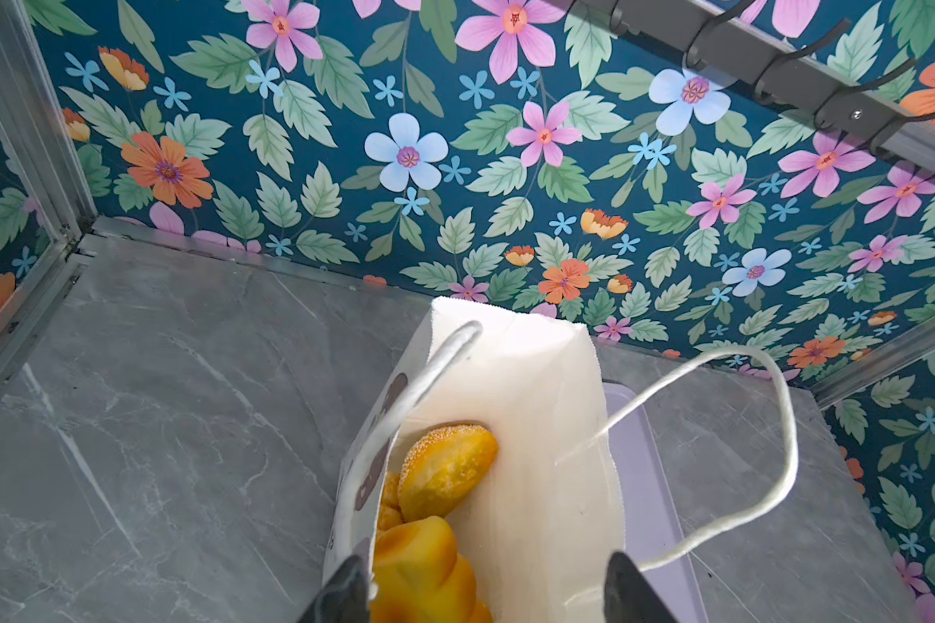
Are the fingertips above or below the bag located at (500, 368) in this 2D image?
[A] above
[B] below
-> B
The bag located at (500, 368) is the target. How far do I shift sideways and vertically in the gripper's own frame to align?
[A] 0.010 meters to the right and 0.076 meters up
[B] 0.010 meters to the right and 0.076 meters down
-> B
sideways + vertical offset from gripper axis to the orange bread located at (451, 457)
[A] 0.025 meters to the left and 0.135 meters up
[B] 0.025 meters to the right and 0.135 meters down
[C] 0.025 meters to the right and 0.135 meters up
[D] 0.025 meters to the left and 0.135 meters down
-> D
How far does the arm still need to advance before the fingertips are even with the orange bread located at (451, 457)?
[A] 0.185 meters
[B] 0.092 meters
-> A
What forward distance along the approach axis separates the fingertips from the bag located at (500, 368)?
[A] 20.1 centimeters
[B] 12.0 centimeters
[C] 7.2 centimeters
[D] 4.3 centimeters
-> A
